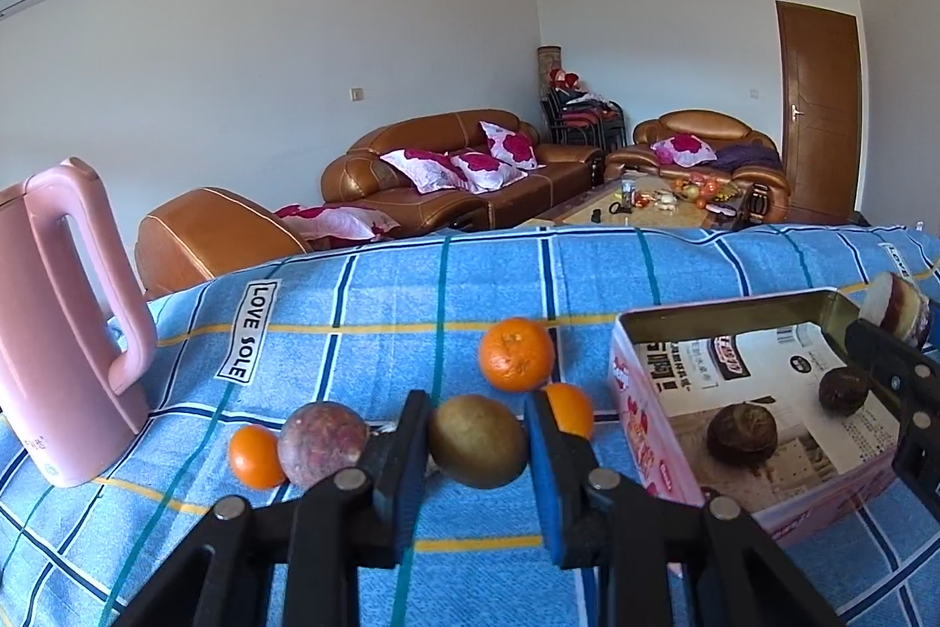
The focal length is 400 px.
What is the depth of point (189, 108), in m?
1.543
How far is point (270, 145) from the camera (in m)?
2.004
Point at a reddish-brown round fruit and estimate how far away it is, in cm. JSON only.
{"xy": [324, 437], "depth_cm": 17.4}
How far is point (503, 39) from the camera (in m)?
3.380
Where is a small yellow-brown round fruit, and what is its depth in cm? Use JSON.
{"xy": [479, 443], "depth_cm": 9.9}
